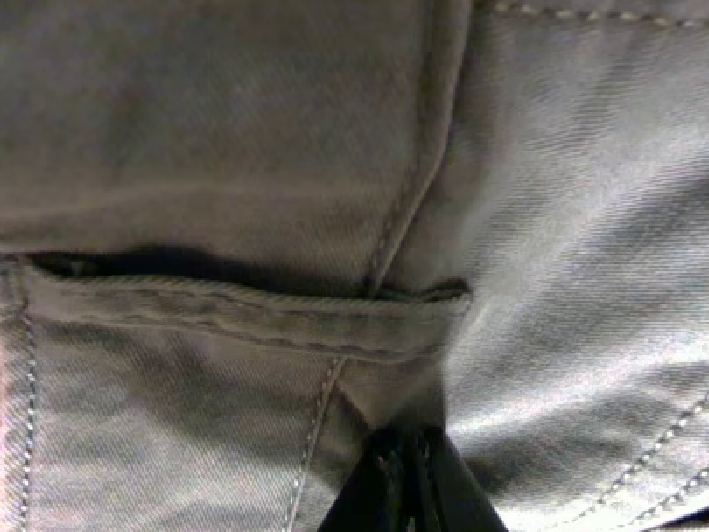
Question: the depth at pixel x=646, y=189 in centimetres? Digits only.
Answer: 8.0

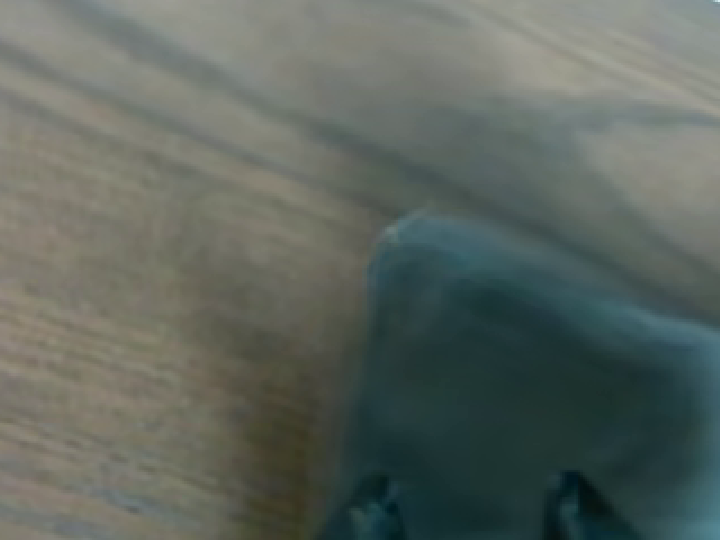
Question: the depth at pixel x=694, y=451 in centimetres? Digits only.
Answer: 21.2

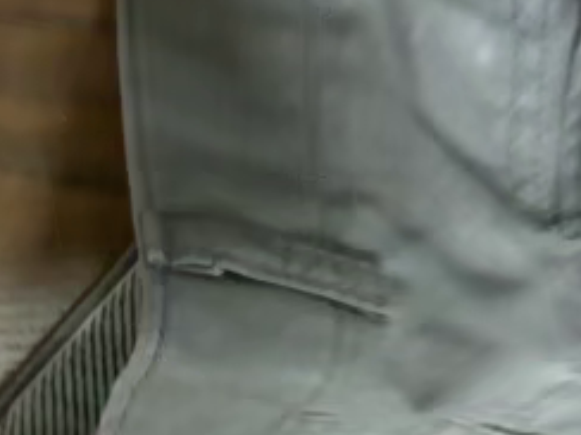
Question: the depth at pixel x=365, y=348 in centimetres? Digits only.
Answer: 18.1

